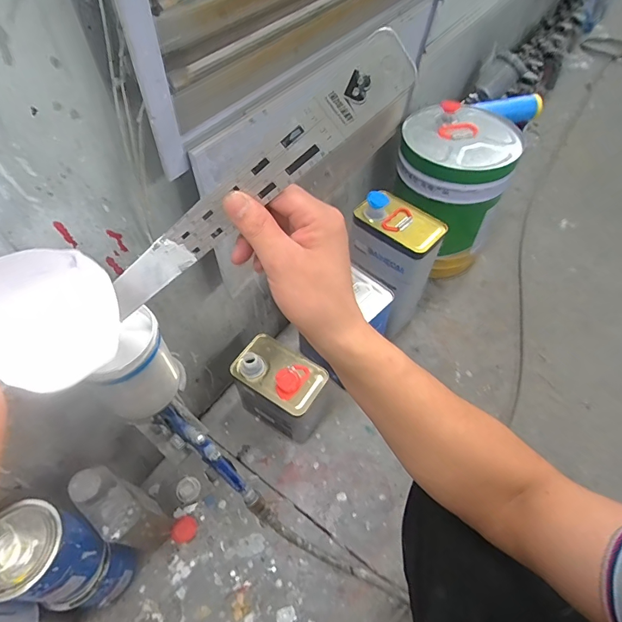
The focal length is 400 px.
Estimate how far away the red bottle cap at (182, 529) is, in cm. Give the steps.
Edge pixels: (185, 515), (185, 543)
Physical span ≈ 5.2 cm
Span in pixels = 543 - 515 = 28 px
Depth = focal length · physical span / span in pixels = 400 · 5.2 / 28 = 74.3 cm
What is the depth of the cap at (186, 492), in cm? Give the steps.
Edge pixels: (188, 476), (188, 505)
Physical span ≈ 5.7 cm
Span in pixels = 505 - 476 = 29 px
Depth = focal length · physical span / span in pixels = 400 · 5.7 / 29 = 78.6 cm
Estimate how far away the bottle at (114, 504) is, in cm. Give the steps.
Edge pixels: (78, 471), (156, 549)
Physical span ≈ 18.1 cm
Span in pixels = √((156 - 78)² + (549 - 471)²) = 110 px
Depth = focal length · physical span / span in pixels = 400 · 18.1 / 110 = 65.8 cm
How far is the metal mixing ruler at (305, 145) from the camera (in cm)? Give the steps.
Edge pixels: (122, 319), (406, 49)
Physical span ≈ 28.7 cm
Span in pixels = √((406 - 122)² + (319 - 49)²) = 392 px
Depth = focal length · physical span / span in pixels = 400 · 28.7 / 392 = 29.3 cm
